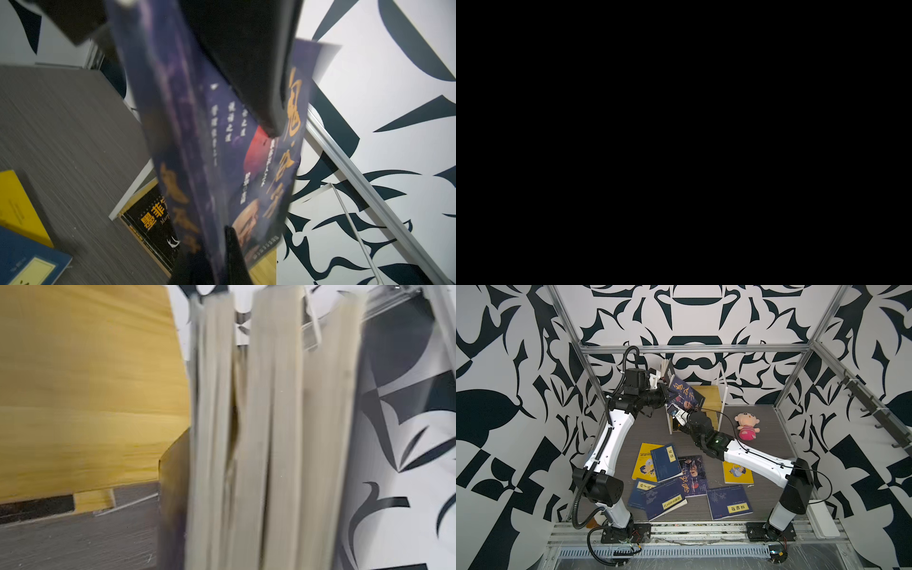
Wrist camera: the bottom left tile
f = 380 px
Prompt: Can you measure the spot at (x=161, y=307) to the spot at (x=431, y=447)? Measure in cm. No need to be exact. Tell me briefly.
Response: The Euclidean distance from the spot at (x=161, y=307) to the spot at (x=431, y=447) measures 55 cm.

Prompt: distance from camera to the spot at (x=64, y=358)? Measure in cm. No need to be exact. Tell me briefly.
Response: From where the picture was taken, the spot at (x=64, y=358) is about 29 cm away.

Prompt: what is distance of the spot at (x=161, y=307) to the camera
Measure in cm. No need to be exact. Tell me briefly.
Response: The distance from the camera to the spot at (x=161, y=307) is 41 cm.

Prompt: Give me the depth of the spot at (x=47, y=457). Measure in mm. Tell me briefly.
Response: Seen from the camera, the spot at (x=47, y=457) lies at a depth of 253 mm.

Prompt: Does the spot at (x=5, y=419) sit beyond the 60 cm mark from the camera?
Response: No

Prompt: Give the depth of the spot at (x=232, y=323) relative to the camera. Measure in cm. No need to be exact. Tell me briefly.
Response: The camera sees the spot at (x=232, y=323) at a depth of 6 cm.

